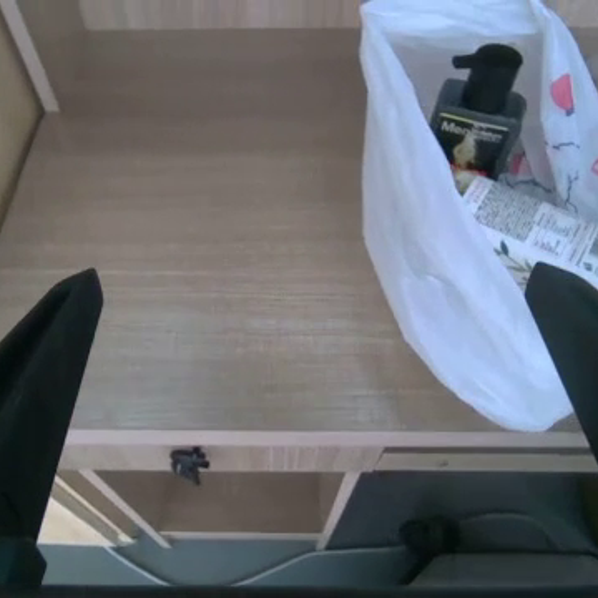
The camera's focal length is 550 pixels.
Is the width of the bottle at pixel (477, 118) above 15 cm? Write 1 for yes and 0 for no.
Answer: 0
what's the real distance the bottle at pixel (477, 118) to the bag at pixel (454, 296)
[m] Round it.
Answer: 0.17 m
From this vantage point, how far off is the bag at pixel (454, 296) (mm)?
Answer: 307 mm
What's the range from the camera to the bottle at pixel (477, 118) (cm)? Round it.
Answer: 40 cm
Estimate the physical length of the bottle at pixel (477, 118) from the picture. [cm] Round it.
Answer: 9 cm
